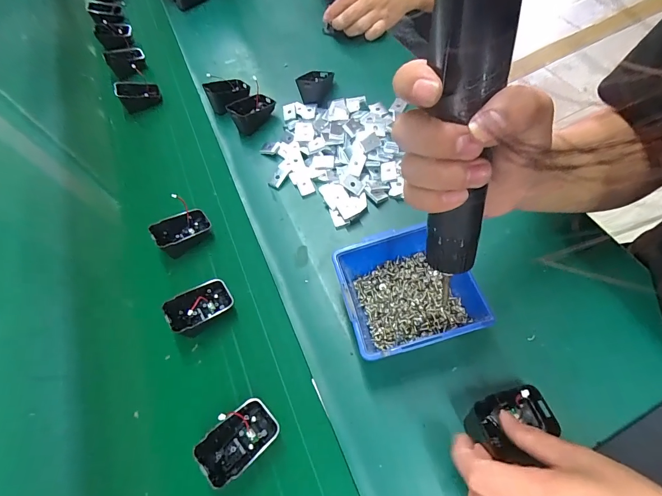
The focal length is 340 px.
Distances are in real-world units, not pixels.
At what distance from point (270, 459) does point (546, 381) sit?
0.263m

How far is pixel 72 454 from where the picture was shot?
1.172ft

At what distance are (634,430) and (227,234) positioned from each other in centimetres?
45.1

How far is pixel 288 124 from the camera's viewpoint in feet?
1.701

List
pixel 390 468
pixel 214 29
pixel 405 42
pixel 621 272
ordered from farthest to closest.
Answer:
pixel 405 42 → pixel 214 29 → pixel 621 272 → pixel 390 468

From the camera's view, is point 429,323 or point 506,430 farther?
point 429,323

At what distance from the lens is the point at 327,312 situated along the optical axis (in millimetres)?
373

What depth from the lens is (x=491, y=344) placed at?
0.333m

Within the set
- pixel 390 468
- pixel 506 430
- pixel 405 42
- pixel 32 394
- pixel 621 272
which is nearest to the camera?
pixel 506 430

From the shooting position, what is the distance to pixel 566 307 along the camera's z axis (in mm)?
334

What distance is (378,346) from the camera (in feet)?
1.127

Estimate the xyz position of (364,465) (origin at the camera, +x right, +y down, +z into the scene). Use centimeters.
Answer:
(2.9, 18.9, 29.9)

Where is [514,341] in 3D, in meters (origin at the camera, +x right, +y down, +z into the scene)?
(0.176, 0.090, 0.331)

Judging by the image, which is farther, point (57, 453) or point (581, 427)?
point (57, 453)

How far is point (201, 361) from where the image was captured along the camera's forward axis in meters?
0.376

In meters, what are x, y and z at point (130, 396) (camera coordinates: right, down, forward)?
(-0.214, 0.159, 0.368)

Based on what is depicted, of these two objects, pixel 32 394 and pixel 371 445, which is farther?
pixel 32 394

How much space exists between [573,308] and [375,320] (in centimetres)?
19.0

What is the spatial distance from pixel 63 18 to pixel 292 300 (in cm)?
166.5

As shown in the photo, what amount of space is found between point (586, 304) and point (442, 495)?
22.0cm

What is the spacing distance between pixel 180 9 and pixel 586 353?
0.914 metres

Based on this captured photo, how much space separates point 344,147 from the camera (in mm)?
460

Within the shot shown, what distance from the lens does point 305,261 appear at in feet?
1.346
